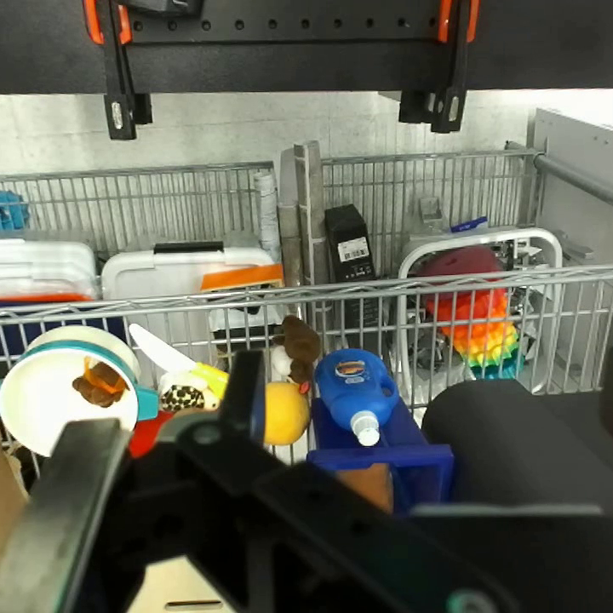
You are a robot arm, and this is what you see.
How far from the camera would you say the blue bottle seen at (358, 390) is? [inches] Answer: 23.5 in.
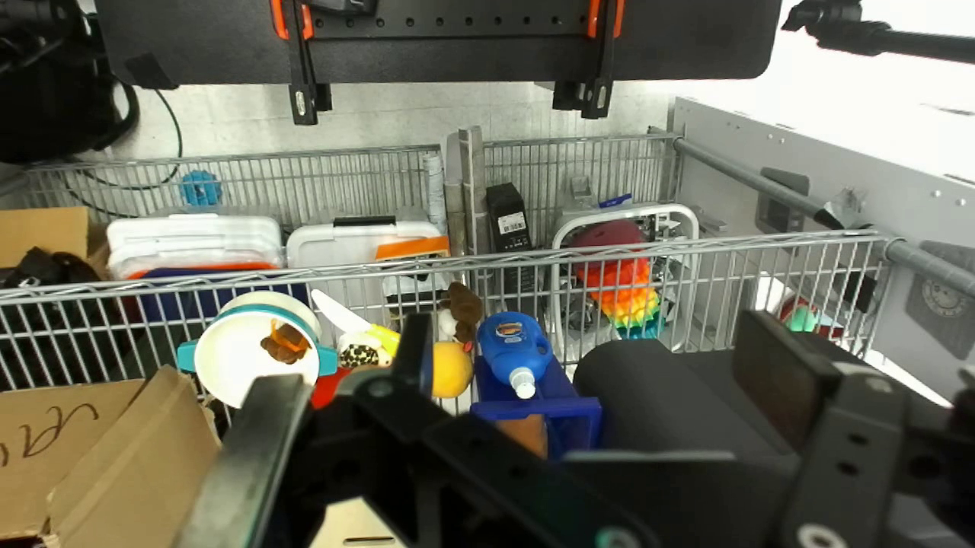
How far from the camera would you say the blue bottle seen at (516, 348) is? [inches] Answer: 23.5 in.
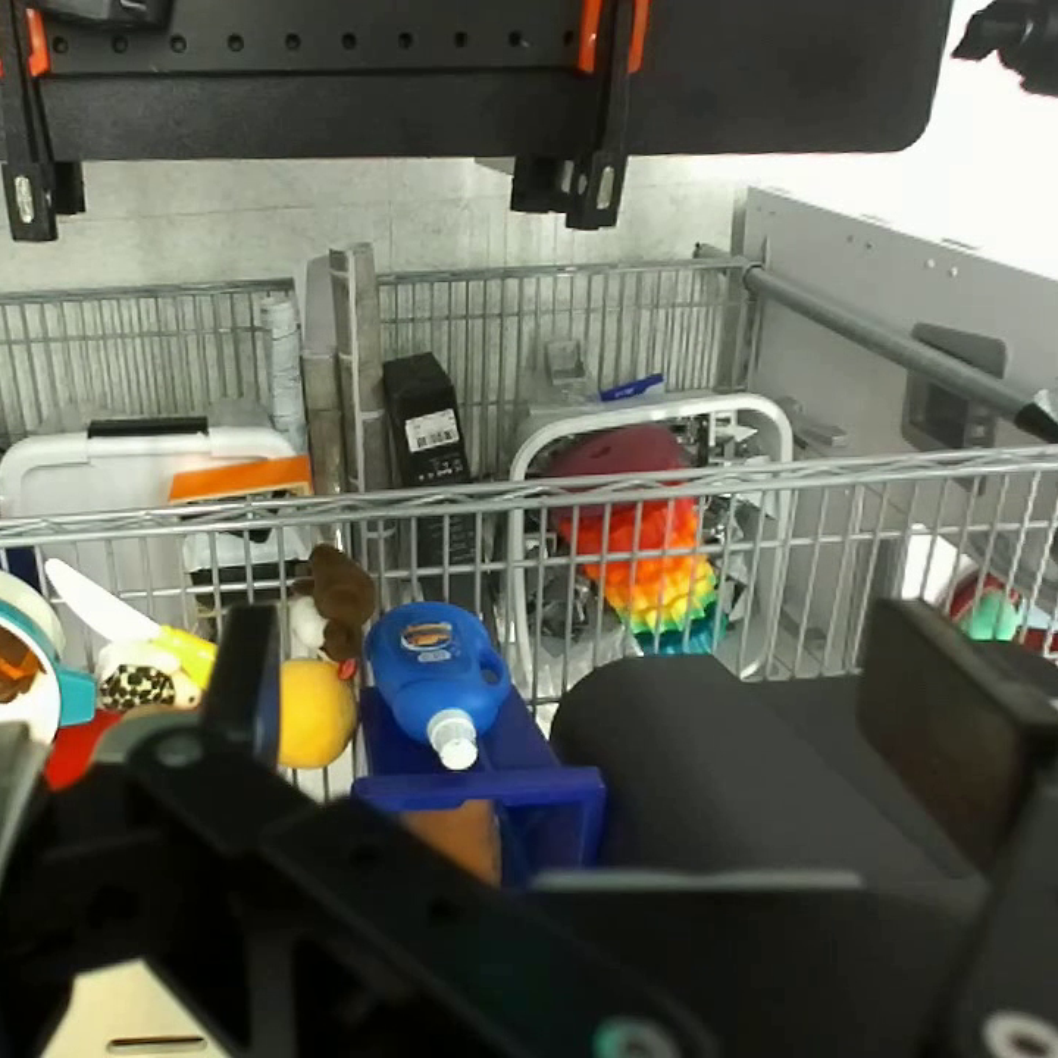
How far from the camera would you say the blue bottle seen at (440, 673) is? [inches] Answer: 23.5 in.
